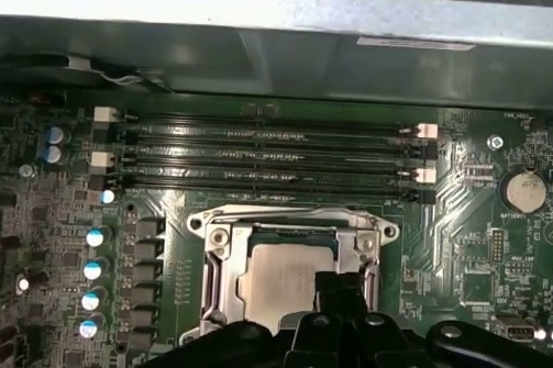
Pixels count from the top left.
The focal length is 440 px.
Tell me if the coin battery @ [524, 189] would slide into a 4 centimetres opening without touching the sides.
yep

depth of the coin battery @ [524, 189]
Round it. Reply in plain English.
Relative to the camera, the coin battery @ [524, 189] sits at a depth of 0.21 metres.

